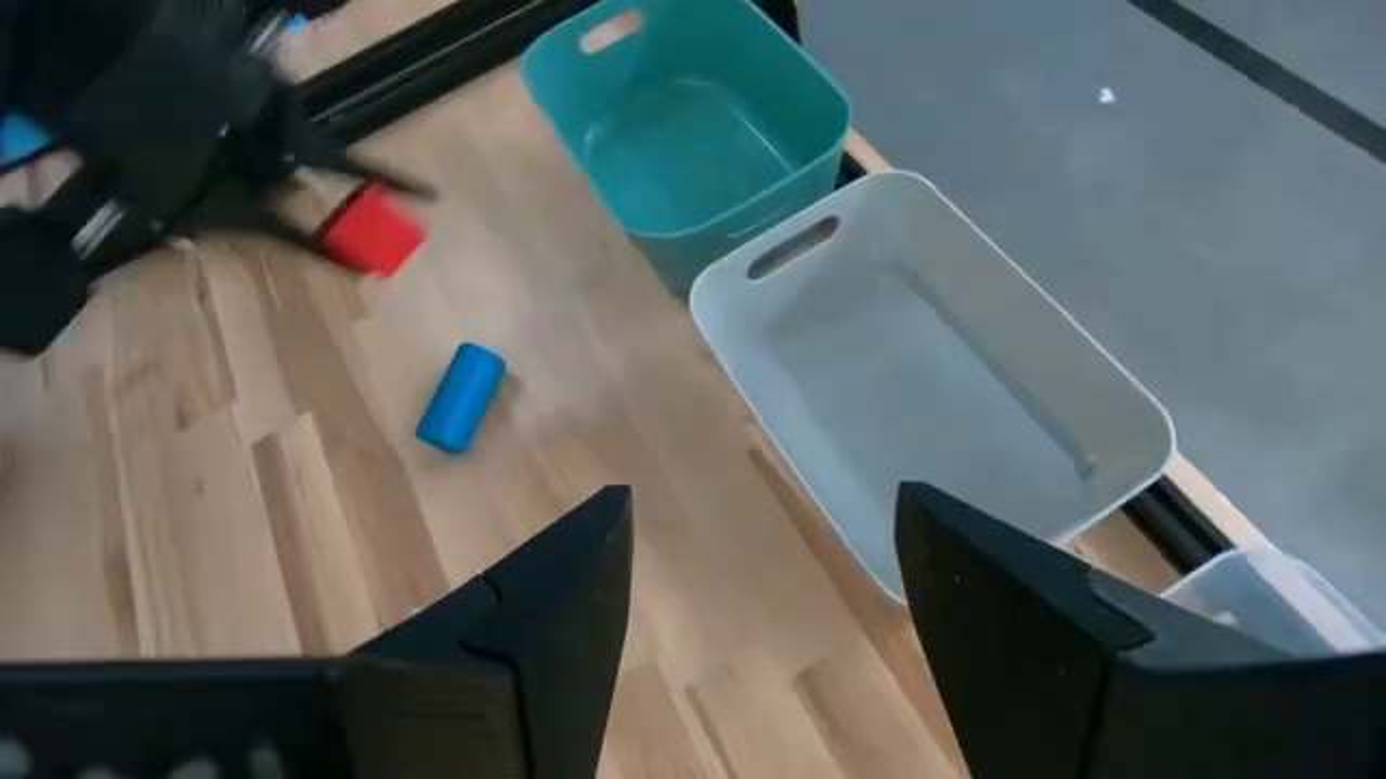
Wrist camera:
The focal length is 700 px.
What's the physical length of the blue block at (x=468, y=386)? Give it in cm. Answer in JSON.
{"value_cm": 6.3}
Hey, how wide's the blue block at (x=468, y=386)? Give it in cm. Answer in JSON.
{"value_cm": 3.0}
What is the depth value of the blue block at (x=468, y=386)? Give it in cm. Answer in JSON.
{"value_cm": 41.2}
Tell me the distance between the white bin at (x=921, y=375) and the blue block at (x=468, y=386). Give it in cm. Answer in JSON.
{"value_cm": 26.2}
